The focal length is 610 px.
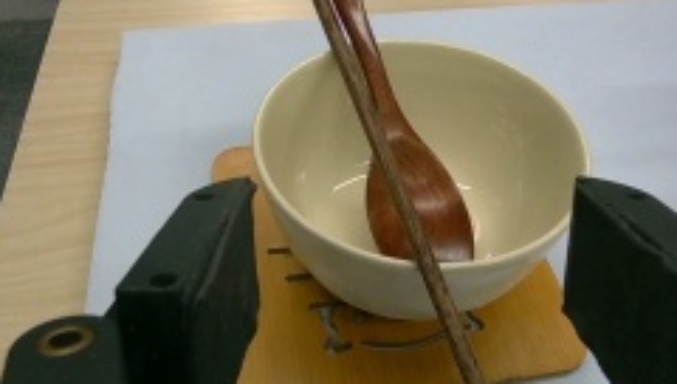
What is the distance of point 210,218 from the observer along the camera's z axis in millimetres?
88

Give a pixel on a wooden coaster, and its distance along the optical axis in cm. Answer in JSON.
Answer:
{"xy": [401, 354], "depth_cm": 23.2}

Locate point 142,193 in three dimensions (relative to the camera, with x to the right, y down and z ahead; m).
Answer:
(-0.092, 0.001, 0.292)

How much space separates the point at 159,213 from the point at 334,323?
10.0cm

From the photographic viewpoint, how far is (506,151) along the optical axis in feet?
0.849

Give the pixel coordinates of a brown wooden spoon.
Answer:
(396, 142)

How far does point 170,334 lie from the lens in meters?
0.071

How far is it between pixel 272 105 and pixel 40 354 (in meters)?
0.175

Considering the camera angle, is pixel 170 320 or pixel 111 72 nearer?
pixel 170 320

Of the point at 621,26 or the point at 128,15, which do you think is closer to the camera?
the point at 621,26

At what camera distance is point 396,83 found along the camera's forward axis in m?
0.268

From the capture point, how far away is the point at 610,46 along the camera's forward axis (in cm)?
39.0

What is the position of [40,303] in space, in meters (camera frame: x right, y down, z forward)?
(-0.129, 0.048, 0.271)

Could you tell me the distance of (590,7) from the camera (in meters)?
0.423

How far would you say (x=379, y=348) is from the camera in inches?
9.17

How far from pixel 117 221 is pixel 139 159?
40 millimetres

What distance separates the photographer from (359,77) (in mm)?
239

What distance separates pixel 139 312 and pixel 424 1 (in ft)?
1.402

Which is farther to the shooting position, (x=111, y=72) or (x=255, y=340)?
(x=111, y=72)
